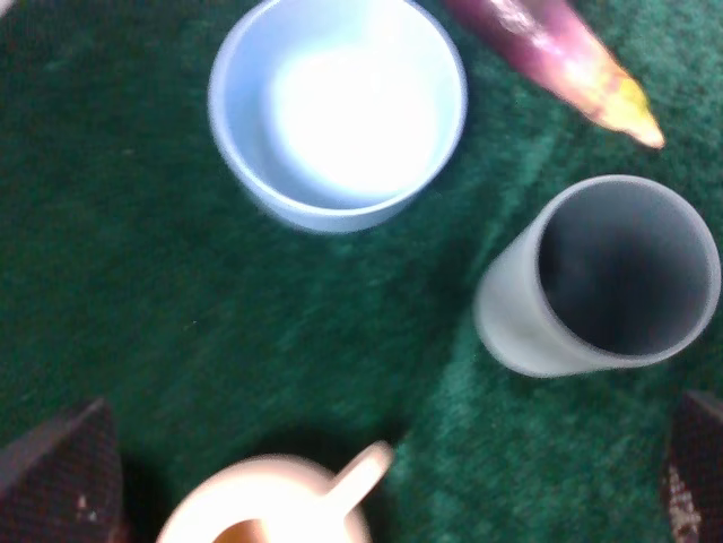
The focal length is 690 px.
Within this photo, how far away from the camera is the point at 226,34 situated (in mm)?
365

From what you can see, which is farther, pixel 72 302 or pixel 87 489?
pixel 72 302

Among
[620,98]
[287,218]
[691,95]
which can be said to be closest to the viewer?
[287,218]

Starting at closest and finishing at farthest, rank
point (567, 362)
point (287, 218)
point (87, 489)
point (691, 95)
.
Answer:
point (87, 489)
point (567, 362)
point (287, 218)
point (691, 95)

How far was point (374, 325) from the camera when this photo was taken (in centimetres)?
33.4

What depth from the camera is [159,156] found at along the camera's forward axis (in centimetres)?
34.7

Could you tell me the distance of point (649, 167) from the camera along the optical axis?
363mm

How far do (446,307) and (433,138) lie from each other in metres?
0.082

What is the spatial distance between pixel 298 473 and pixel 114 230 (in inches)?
5.92

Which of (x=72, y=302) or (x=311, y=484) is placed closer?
(x=311, y=484)

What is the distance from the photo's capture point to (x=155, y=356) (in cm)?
32.6

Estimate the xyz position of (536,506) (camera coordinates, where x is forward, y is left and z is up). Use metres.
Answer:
(0.319, -0.086, -0.116)

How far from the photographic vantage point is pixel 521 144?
36.1 cm

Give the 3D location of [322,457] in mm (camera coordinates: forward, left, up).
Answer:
(319, 14, -94)

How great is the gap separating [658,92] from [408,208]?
0.506ft

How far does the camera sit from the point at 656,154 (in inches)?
14.40

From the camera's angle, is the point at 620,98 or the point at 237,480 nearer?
the point at 237,480

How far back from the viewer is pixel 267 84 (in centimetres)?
35.0

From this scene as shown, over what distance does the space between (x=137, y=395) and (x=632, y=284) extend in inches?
9.05

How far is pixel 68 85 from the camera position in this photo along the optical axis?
353mm

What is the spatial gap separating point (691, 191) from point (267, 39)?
232 mm

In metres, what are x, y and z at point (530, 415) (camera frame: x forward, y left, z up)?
(0.329, -0.085, -0.077)

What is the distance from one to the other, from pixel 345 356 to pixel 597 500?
0.136 meters
